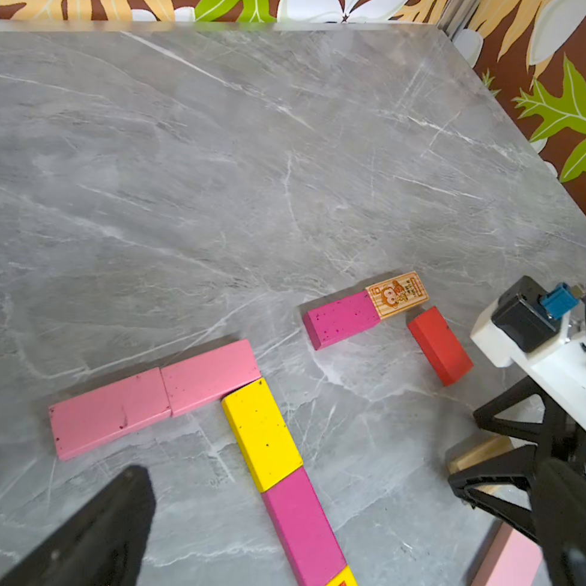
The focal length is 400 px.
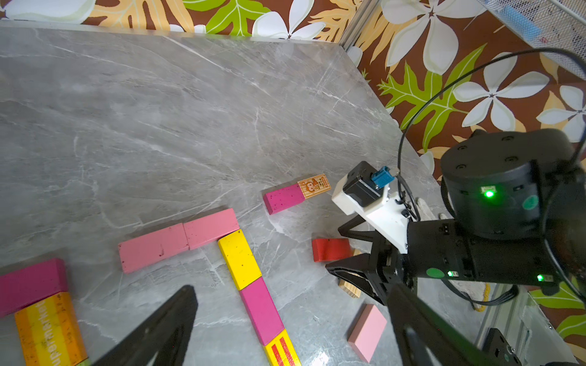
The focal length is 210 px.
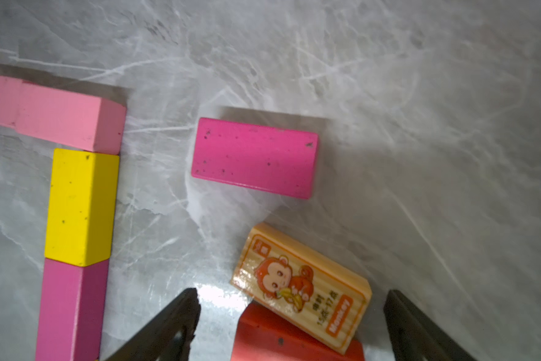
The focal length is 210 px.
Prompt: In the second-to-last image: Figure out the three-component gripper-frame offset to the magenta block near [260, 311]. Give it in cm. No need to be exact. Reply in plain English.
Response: To get to the magenta block near [260, 311]: 4 cm left, 14 cm down and 8 cm forward.

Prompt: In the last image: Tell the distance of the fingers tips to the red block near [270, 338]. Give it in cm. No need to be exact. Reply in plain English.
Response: Distance is 2 cm.

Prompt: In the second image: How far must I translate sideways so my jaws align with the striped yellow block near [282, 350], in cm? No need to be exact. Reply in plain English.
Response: Just about 1 cm left.

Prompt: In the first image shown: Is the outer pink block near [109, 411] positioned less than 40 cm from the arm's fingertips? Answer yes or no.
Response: yes

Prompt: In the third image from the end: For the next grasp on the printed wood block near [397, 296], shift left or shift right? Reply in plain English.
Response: Should be right.

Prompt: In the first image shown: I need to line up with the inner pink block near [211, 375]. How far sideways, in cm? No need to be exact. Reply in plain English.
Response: Maybe 9 cm left.

